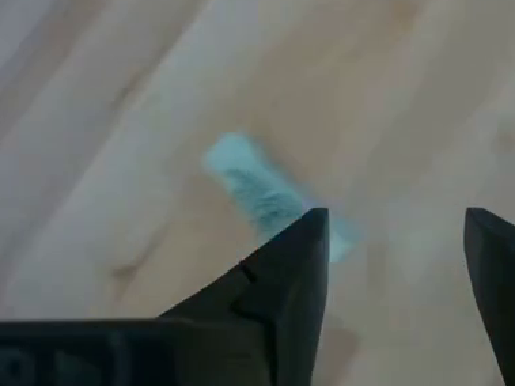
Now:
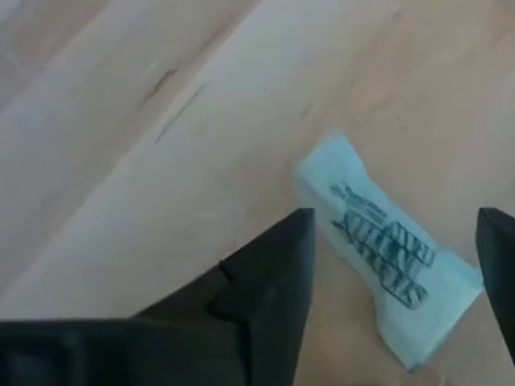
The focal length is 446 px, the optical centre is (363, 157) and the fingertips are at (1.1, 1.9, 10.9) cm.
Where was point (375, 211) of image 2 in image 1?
[264, 186]
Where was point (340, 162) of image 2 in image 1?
[236, 153]
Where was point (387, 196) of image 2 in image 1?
[276, 174]
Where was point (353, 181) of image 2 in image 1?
[247, 166]
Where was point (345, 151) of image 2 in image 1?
[241, 144]
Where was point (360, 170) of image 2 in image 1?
[254, 156]
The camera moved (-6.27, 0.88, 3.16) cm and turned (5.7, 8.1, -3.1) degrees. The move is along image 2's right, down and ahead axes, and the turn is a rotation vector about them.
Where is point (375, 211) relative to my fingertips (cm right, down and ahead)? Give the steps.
Same point in image 1: (264, 186)
Lens distortion: small
Without the rotation = (264, 186) rotated by (-5.7, -8.1, 3.1) degrees = (191, 226)
Disparity in x = 191 - 375 = -184 px
Pixels from centre = 191 - 363 = -172 px
Depth = (focal length * move right - pixels from centre * move ahead) / disparity = (446 * (-6.27) - (-172) * 3.16) / (-184) = (-2796.42 - (-543.52)) / (-184) = -2252.9 / (-184) = 12.2 cm
Right of the camera = (x - centre x) * depth / focal length = (375 - 363) * 12.2 / 446 = 0.3 cm
Down from the camera = (y - centre y) * depth / focal length = (211 - 157) * 12.2 / 446 = 1.5 cm
Offset = (right, down, depth) - fingertips = (0.3, 1.5, 12.2) - (1.1, 1.9, 10.9) = (-0.8, -0.4, 1.3) cm
Between the fingers? maybe
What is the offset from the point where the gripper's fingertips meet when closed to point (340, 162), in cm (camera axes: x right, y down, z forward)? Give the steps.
Same point in image 1: (236, 153)
Lens distortion: small
Without the rotation = (236, 153) rotated by (-5.7, -8.1, 3.1) degrees = (163, 189)
Disparity in x = 163 - 340 = -177 px
Pixels from centre = 163 - 363 = -200 px
Depth = (focal length * move right - pixels from centre * move ahead) / disparity = (446 * (-6.27) - (-200) * 3.16) / (-177) = (-2796.42 - (-632)) / (-177) = -2164.42 / (-177) = 12.2 cm
Right of the camera = (x - centre x) * depth / focal length = (340 - 363) * 12.2 / 446 = -0.6 cm
Down from the camera = (y - centre y) * depth / focal length = (162 - 157) * 12.2 / 446 = 0.1 cm
Offset = (right, down, depth) - fingertips = (-0.6, 0.1, 12.2) - (1.1, 1.9, 10.9) = (-1.7, -1.8, 1.3) cm
Between the fingers? no
